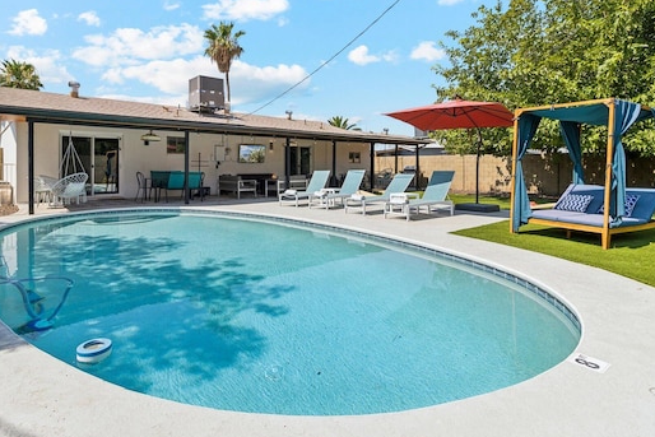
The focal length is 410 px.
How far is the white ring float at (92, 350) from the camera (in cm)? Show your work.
Edge pixels: (75, 355), (112, 345)
True span ≈ 31.4 cm
Span in the image = √((112 - 75)² + (355 - 345)²) = 38 px
Distance from the camera = focal length · true span / span in the image = 410 · 31.4 / 38 = 338.8 cm
